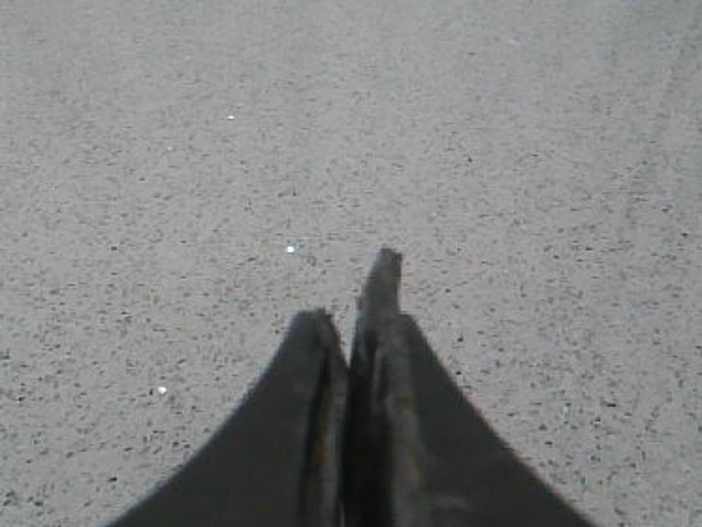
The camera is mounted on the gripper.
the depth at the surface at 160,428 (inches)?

13.9

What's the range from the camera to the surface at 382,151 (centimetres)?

52.2

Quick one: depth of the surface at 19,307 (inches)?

16.3

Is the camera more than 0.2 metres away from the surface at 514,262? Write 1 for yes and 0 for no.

1

